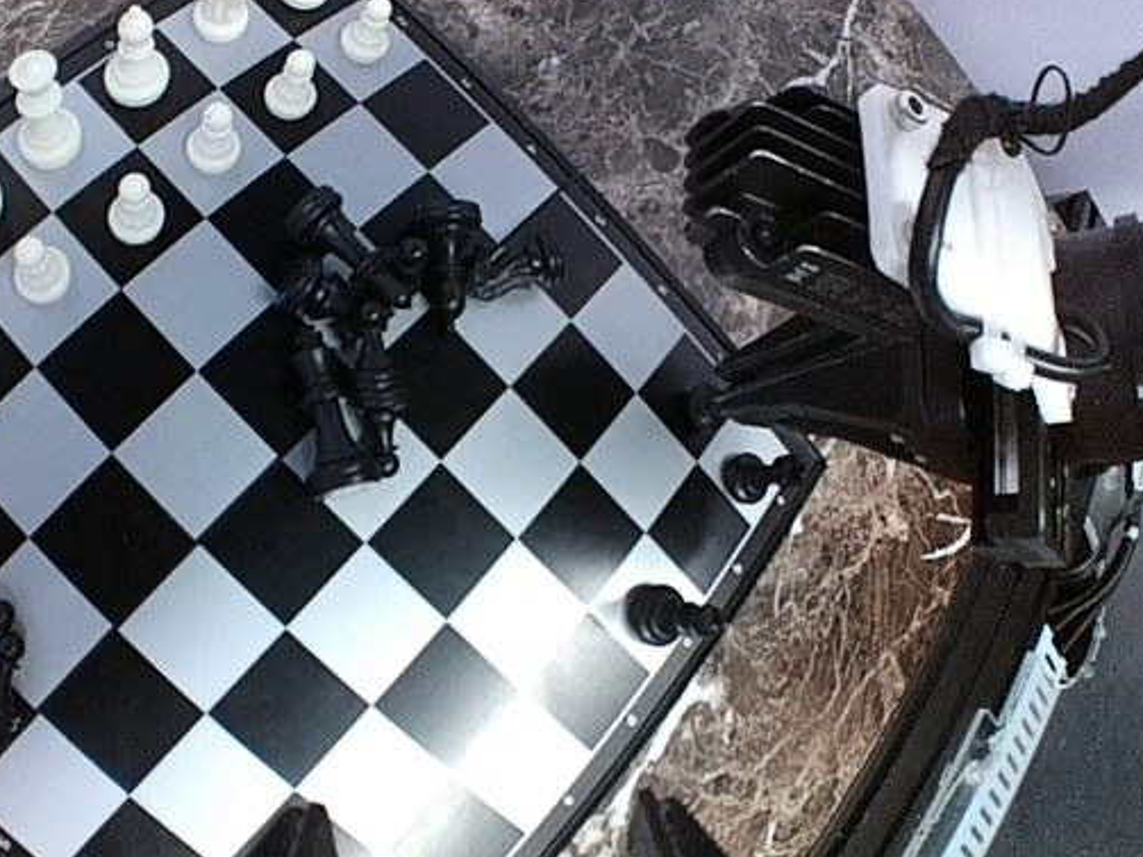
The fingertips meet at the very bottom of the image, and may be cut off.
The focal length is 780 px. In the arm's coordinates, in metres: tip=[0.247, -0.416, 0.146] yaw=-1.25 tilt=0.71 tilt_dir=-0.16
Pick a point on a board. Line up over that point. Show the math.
Board: pixel (405, 655)
Going straight down, the gripper lands at: (322, 711)
Offset right in the image: about 0.023 m
Offset up in the image: about 0.015 m
Image right, in the arm's axes = (cos(yaw), sin(yaw)) = (cos(-1.25), sin(-1.25)) = (0.315, -0.949)
Image up, in the arm's axes = (-sin(yaw), cos(yaw)) = (0.949, 0.315)
Move = offset right * image right + offset up * image up = 0.023 * (0.315, -0.949) + 0.015 * (0.949, 0.315) = (0.021, -0.017) m
Target = tip + move = (0.247, -0.416) + (0.021, -0.017) = (0.268, -0.433) m
Length of the move = sqrt(0.021^2 + (-0.017)^2) = 0.027 m
Lined up already (within 0.02 m)? 0.027 >= 0.02, so no
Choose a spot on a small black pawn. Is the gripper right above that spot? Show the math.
Small black pawn: pixel (657, 614)
Going straight down, the gripper lands at: (322, 711)
Offset right in the image: about 0.097 m
Offset up in the image: about 0.023 m
Image right, in the arm's axes = (cos(yaw), sin(yaw)) = (cos(-1.25), sin(-1.25)) = (0.315, -0.949)
Image up, in the arm's axes = (-sin(yaw), cos(yaw)) = (0.949, 0.315)
Move = offset right * image right + offset up * image up = 0.097 * (0.315, -0.949) + 0.023 * (0.949, 0.315) = (0.052, -0.085) m
Target = tip + move = (0.247, -0.416) + (0.052, -0.085) = (0.299, -0.501) m
Length of the move = sqrt(0.052^2 + (-0.085)^2) = 0.100 m
Lined up (within 0.02 m)? 0.100 >= 0.02, so no
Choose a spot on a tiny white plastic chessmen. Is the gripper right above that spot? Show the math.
Tiny white plastic chessmen: pixel (53, 137)
Going straight down, the gripper lands at: (322, 711)
Offset right in the image: about -0.084 m
Offset up in the image: about 0.151 m
Image right, in the arm's axes = (cos(yaw), sin(yaw)) = (cos(-1.25), sin(-1.25)) = (0.315, -0.949)
Image up, in the arm's axes = (-sin(yaw), cos(yaw)) = (0.949, 0.315)
Move = offset right * image right + offset up * image up = -0.084 * (0.315, -0.949) + 0.151 * (0.949, 0.315) = (0.117, 0.127) m
Target = tip + move = (0.247, -0.416) + (0.117, 0.127) = (0.364, -0.289) m
Length of the move = sqrt(0.117^2 + 0.127^2) = 0.173 m
Lined up (within 0.02 m)? 0.173 >= 0.02, so no
